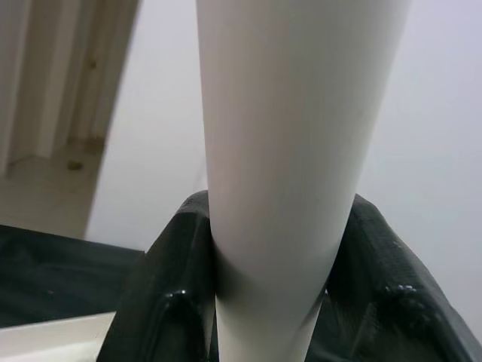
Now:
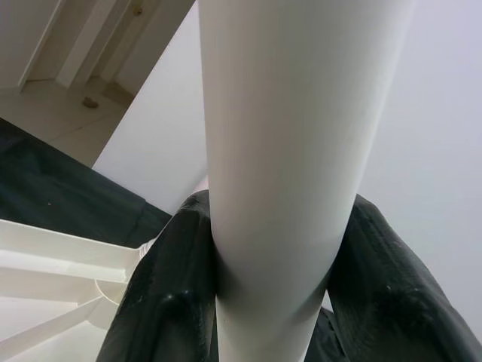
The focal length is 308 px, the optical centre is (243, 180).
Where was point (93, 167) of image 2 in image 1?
[87, 239]
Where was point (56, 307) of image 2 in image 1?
out of view
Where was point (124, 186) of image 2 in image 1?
[121, 246]
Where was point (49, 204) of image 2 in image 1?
[52, 292]
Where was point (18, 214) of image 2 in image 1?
[24, 314]
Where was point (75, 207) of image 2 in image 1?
[79, 286]
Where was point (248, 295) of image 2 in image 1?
on the gripper
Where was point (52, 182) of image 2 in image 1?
[50, 269]
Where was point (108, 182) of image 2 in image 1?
[105, 248]
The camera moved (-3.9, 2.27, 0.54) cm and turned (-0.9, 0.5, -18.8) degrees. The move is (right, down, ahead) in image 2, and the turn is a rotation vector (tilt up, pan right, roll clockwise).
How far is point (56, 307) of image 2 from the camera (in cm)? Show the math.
Match in image 1: out of view, so can't triangulate
Depth ≈ 27.5 cm
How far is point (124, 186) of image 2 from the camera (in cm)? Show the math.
Match in image 1: (121, 246)
Lens distortion: small
With the camera's turn undone = (121, 246) rotated by (0.9, -0.5, 18.8) degrees = (104, 198)
Disparity in x = 104 − 124 = -20 px
Pixels from centre = 104 − 243 = -139 px
Depth = (focal length × move right − pixels from centre × move ahead) / disparity = (308 × (-3.9) − (-139) × 0.54) / (-20) = (-1201.2 − (-75.06)) / (-20) = -1126.14 / (-20) = 56.3 cm
